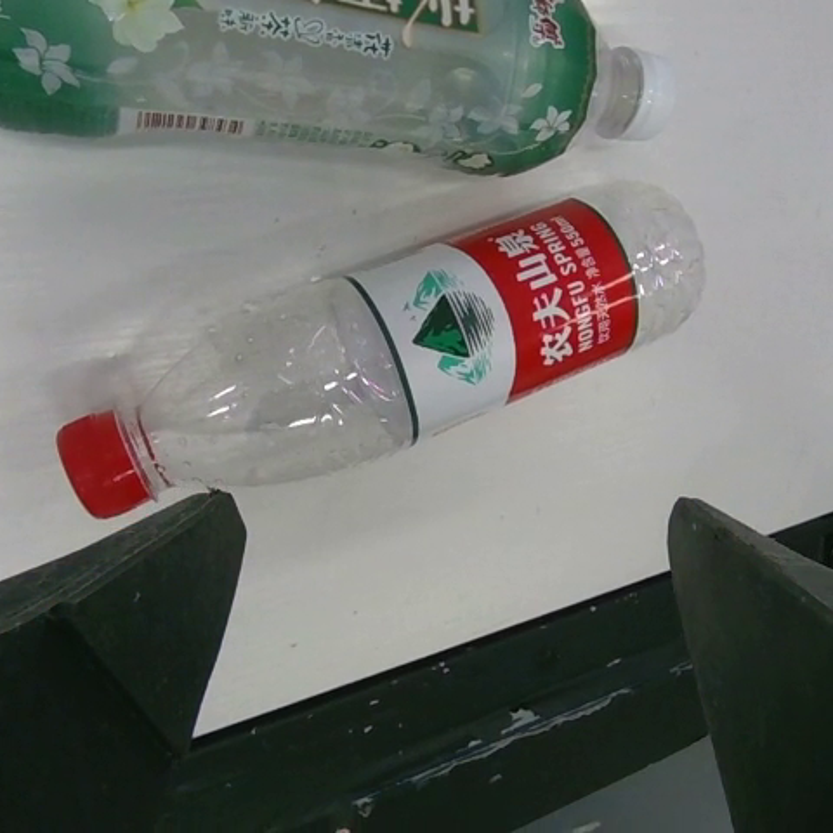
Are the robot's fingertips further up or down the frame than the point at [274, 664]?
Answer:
Up.
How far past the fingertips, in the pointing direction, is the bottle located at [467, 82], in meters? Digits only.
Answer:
0.129
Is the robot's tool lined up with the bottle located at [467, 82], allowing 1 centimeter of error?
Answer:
No.
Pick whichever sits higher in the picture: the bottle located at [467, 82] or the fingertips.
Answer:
The bottle located at [467, 82].
